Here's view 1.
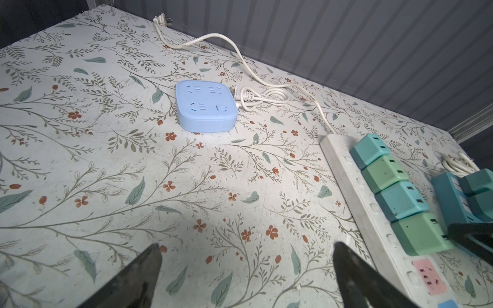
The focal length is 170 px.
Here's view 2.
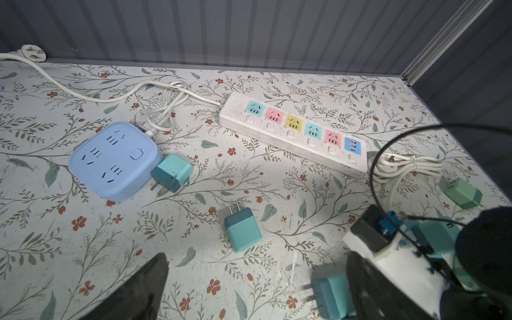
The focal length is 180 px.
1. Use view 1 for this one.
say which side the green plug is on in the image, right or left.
right
